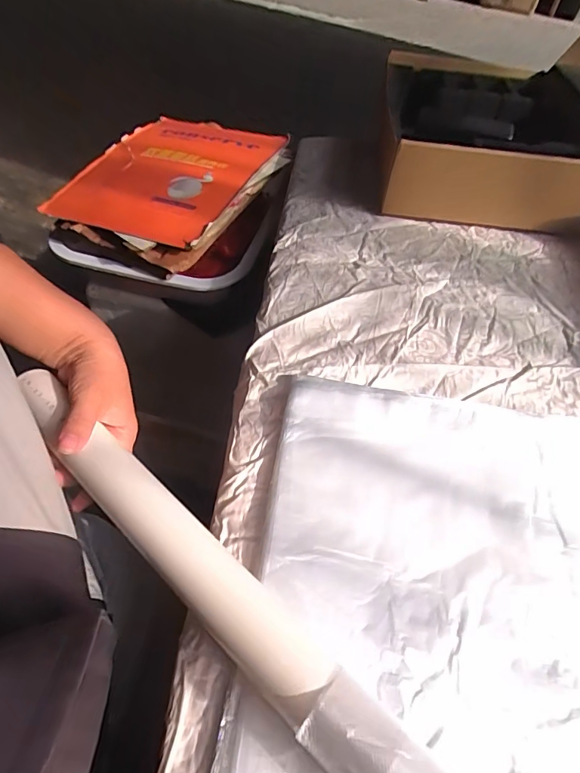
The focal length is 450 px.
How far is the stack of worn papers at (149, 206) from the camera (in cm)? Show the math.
Endpoints: (49, 245), (288, 137)
Physical size ≈ 38.7 cm
Size in pixels = √((288 - 49)² + (245 - 137)²) = 262 px
Depth = focal length · physical size / size in pixels = 450 · 38.7 / 262 = 66.5 cm
